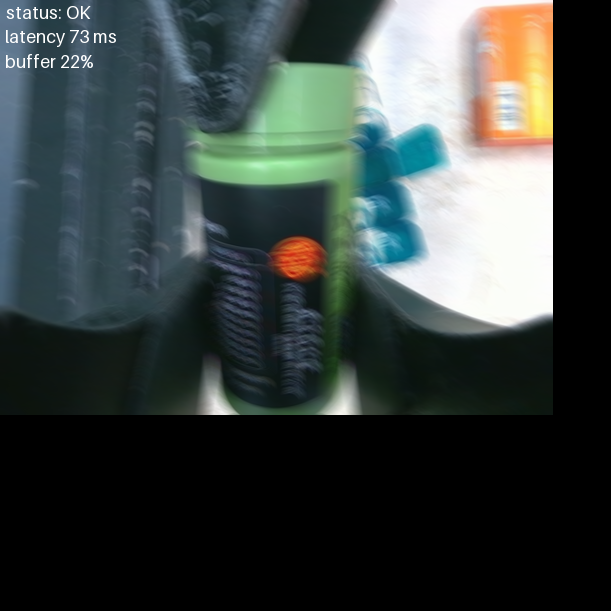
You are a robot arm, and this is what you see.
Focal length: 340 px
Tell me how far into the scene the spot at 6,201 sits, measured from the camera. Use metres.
0.291 meters

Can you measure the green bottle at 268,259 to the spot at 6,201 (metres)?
0.312 meters

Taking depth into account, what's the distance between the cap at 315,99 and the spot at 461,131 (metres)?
0.236 meters

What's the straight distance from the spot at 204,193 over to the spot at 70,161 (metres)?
0.258 meters

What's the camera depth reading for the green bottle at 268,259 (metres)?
0.088 meters

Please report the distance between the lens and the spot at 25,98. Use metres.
0.295 meters

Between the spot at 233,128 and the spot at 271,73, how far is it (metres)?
0.015 meters

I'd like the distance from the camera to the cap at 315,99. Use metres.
0.078 meters

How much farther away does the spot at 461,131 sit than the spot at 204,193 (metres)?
0.177 meters

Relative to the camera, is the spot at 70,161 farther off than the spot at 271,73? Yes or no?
yes

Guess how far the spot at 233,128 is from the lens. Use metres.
0.077 meters

